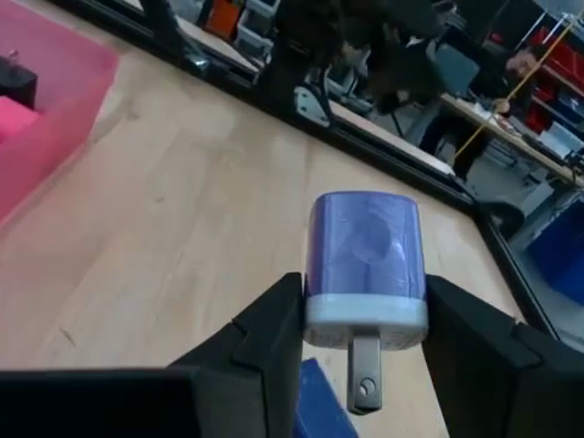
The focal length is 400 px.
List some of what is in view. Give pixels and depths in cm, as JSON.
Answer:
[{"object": "charger plug", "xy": [364, 263], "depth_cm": 8.5}]

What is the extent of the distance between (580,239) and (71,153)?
310.7 cm

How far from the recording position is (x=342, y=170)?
505 mm

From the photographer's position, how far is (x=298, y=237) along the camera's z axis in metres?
0.357

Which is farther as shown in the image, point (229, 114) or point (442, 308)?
point (229, 114)

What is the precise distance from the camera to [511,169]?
169.97 inches

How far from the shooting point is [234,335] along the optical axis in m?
0.070

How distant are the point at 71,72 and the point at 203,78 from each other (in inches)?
8.51

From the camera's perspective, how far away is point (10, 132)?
24.6cm

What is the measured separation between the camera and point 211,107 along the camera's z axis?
46.2cm

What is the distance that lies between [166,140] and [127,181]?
7.9 centimetres

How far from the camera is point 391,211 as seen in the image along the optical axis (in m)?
0.089

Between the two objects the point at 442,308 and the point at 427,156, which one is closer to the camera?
the point at 442,308

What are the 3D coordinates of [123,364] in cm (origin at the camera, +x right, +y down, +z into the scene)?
(-8.7, 7.5, 20.9)

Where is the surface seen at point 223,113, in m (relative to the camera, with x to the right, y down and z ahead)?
(-0.079, -0.123, 0.467)

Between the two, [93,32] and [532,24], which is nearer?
[93,32]

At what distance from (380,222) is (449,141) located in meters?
2.437

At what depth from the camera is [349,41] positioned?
0.330 m
